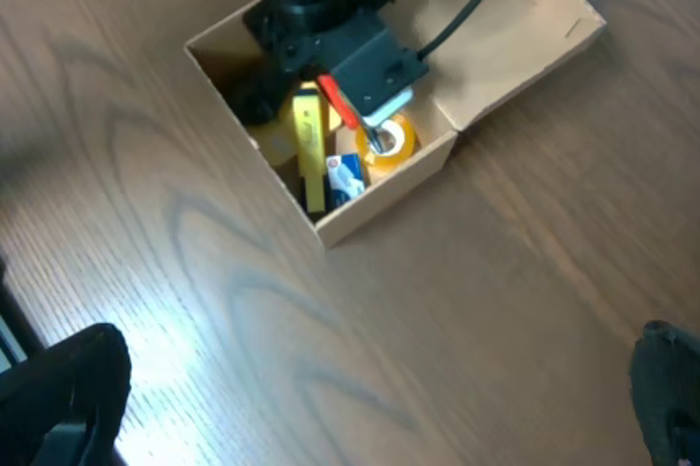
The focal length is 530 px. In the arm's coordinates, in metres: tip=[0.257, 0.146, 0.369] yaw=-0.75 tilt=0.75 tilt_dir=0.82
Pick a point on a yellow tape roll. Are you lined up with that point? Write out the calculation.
Yellow tape roll: pixel (403, 138)
Going straight down, the gripper lands at: (368, 352)
Offset right in the image ~ 0.029 m
Offset up in the image ~ 0.182 m
Image right, in the arm's axes = (cos(yaw), sin(yaw)) = (cos(-0.75), sin(-0.75)) = (0.732, -0.682)
Image up, in the arm's axes = (-sin(yaw), cos(yaw)) = (0.682, 0.732)
Move = offset right * image right + offset up * image up = 0.029 * (0.732, -0.682) + 0.182 * (0.682, 0.732) = (0.145, 0.113) m
New position = tip + move = (0.257, 0.146) + (0.145, 0.113) = (0.402, 0.259) m
Length of the move = sqrt(0.145**2 + 0.113**2) = 0.184 m
Lined up (within 0.02 m)? 0.184 >= 0.02, so no
